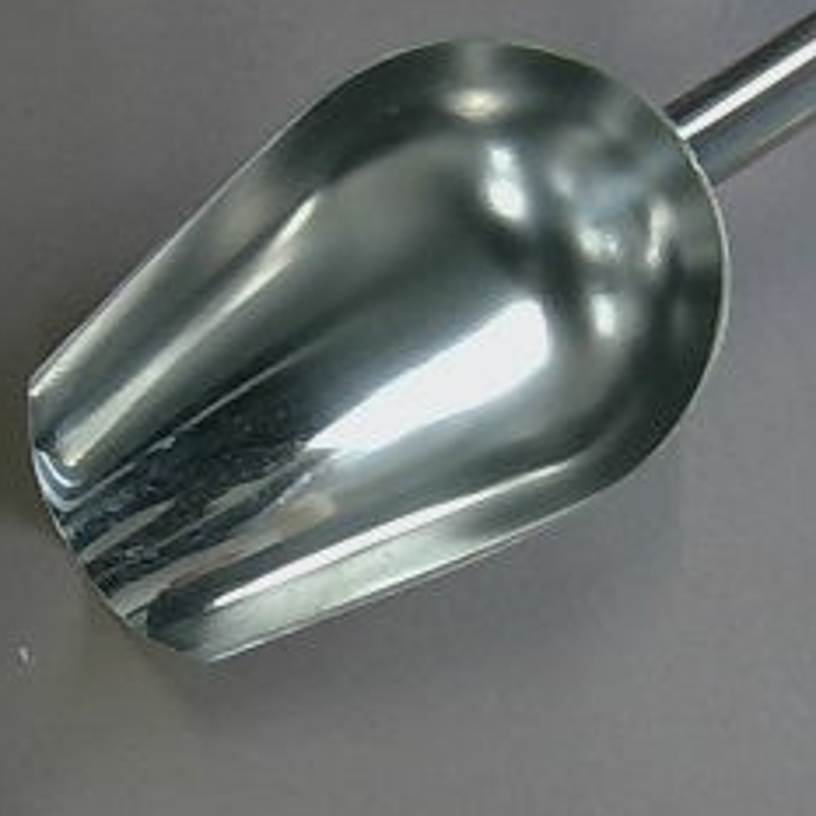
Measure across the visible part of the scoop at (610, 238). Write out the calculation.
Real size ≈ 7.9 cm
Endpoints: (454, 43), (710, 363)
Size in pixels = √((710 - 454)² + (363 - 43)²) = 410 px
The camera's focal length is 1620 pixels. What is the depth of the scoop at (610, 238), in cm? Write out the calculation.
Depth = focal length · real size / size in pixels = 1620 · 7.9 / 410 = 31.2 cm
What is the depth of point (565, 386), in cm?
32.3
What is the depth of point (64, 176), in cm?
35.4
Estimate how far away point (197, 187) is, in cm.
35.5
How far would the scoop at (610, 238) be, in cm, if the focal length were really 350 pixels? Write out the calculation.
Depth = focal length · real size / size in pixels = 350 · 7.9 / 410 = 6.7 cm
